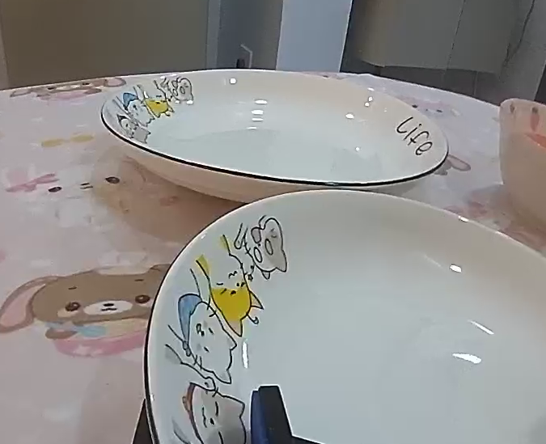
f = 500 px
1. For point (82, 138) and point (383, 425), which is farther from the camera?
My answer is point (82, 138).
2. How much depth separates point (384, 396) from point (440, 236)?
Something like 0.045 meters.
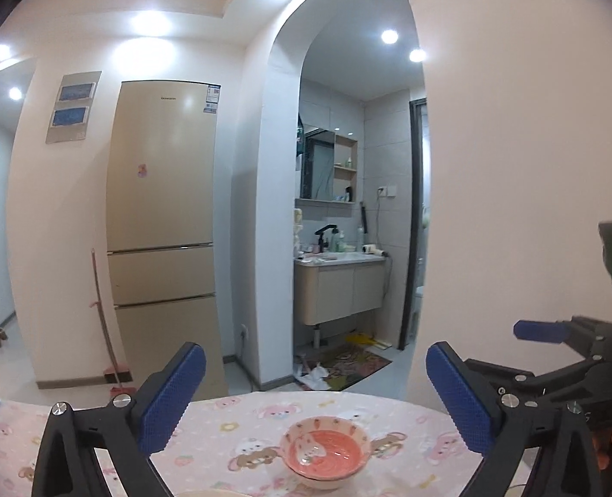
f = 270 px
3. For point (257, 435) and point (331, 219), which is farther from the camera?
My answer is point (331, 219).
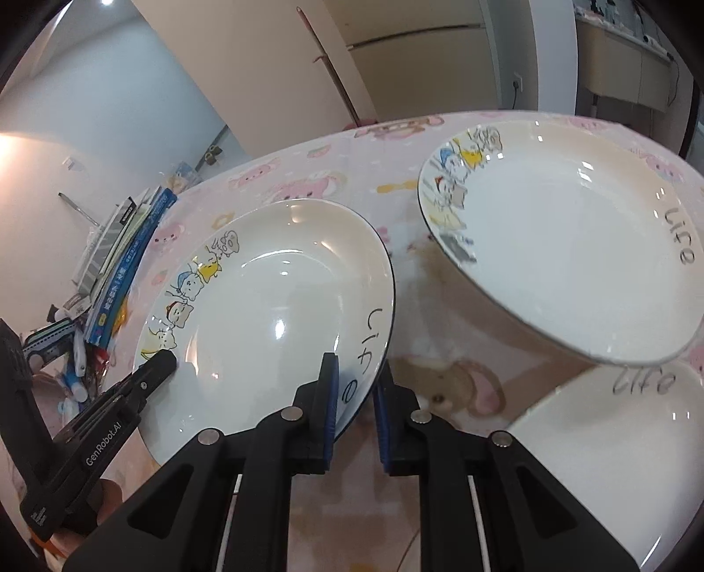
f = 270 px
4. For point (258, 354) and point (285, 126), which is farther from the camera?
My answer is point (285, 126).
